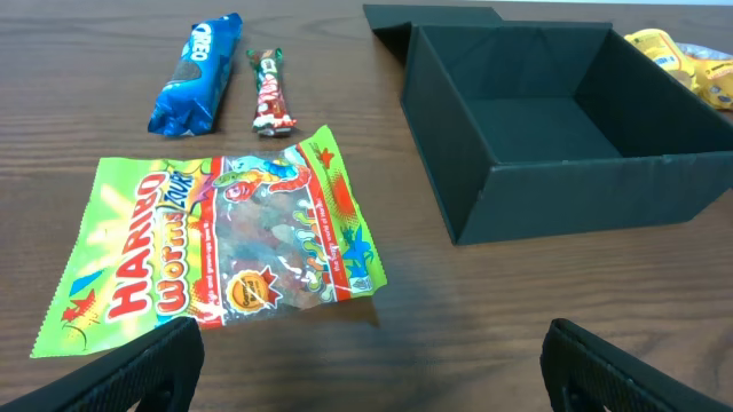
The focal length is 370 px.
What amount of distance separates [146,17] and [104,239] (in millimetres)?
352

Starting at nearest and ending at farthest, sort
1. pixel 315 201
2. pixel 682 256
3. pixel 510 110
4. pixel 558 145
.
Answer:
1. pixel 315 201
2. pixel 682 256
3. pixel 558 145
4. pixel 510 110

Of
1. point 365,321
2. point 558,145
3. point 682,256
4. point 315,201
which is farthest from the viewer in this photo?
point 558,145

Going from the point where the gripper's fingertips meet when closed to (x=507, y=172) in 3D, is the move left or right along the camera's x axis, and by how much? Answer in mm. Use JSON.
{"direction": "right", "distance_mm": 78}

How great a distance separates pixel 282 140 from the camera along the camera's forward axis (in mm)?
324

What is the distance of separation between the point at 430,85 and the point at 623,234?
0.191 metres

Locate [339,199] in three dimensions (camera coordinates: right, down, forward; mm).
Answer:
(-20, -4, 252)

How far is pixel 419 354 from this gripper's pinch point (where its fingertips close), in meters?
0.134

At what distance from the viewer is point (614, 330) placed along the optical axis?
23.5cm

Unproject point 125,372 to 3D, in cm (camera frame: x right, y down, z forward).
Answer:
(-4.5, 3.0, 6.7)

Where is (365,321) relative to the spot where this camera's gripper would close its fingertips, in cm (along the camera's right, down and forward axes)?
(-0.1, 3.6, 13.0)

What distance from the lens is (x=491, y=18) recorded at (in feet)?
1.753

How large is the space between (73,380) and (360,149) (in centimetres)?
27.9

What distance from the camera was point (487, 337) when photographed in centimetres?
22.5

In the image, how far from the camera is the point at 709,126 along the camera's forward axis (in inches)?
10.54

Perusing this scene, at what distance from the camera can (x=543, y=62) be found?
364 mm

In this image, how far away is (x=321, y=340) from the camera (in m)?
0.215

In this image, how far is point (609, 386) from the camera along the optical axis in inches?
2.73

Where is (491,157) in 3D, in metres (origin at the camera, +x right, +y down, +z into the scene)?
(0.069, -0.028, 0.209)

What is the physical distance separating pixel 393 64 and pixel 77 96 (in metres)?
0.316

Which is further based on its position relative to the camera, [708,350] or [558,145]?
[558,145]

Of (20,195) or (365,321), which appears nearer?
(365,321)

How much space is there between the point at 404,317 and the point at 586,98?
314 millimetres

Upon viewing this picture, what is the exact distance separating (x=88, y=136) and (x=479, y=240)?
32.6 centimetres

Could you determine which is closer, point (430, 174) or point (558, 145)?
point (430, 174)

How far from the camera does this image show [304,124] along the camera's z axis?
1.120 ft

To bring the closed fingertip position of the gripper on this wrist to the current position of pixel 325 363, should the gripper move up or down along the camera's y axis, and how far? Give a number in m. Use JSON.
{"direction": "down", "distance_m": 0.054}
